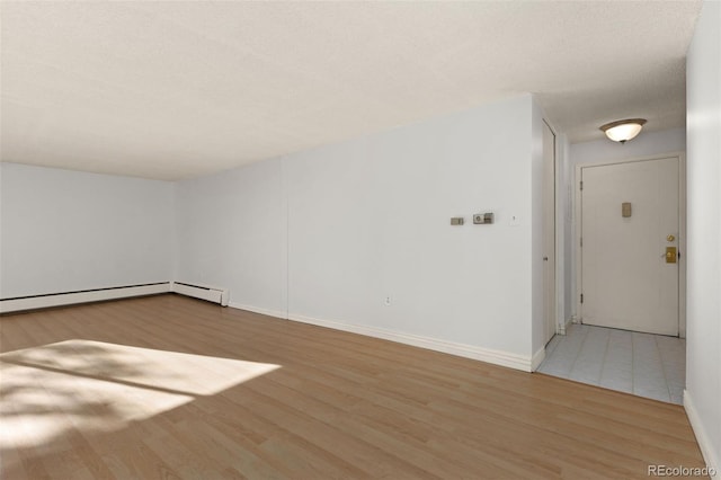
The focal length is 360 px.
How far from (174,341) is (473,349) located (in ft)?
11.3

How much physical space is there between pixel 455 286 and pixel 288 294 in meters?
2.74

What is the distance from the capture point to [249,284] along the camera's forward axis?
242 inches

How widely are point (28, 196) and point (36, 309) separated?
6.42 feet

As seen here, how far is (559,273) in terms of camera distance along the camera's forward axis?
4516 millimetres

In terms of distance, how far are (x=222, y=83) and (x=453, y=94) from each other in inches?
79.1

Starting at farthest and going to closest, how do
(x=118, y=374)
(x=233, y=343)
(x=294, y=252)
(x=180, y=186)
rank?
(x=180, y=186)
(x=294, y=252)
(x=233, y=343)
(x=118, y=374)

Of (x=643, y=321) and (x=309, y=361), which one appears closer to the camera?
(x=309, y=361)

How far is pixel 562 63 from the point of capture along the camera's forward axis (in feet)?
8.79

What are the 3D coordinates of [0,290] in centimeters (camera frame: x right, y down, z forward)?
(-598, 83, 592)

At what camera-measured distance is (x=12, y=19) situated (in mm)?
2039

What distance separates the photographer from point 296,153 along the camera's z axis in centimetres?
535

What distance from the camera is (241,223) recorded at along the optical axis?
6.29 metres

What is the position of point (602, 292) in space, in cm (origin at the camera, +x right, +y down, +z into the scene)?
(321, 70, 473)

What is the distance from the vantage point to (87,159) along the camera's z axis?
5707mm

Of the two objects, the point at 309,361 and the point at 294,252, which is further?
the point at 294,252

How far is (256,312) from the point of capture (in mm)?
5938

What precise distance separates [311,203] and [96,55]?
2.97 metres

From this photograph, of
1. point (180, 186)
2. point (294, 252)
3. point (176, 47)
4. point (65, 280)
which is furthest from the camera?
point (180, 186)

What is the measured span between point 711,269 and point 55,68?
439 centimetres

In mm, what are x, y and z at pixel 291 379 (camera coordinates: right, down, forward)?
(-604, 1212, 3105)

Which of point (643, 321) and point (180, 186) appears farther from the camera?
point (180, 186)

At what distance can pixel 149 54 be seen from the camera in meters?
2.46
